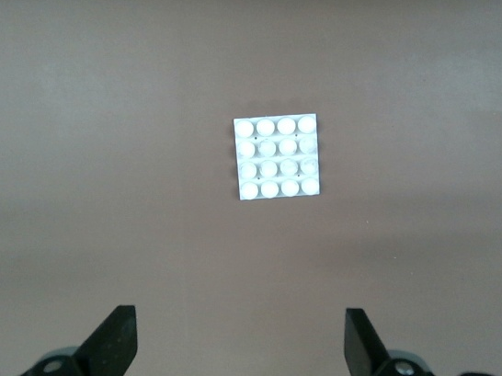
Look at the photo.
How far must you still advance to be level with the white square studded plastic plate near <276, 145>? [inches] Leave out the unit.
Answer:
15.8
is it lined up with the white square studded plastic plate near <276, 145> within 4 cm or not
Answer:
No
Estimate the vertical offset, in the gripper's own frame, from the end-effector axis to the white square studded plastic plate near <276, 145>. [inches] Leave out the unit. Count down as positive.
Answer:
-3.0
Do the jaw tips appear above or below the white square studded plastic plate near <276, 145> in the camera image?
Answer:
Below
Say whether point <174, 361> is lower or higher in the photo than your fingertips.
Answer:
Lower
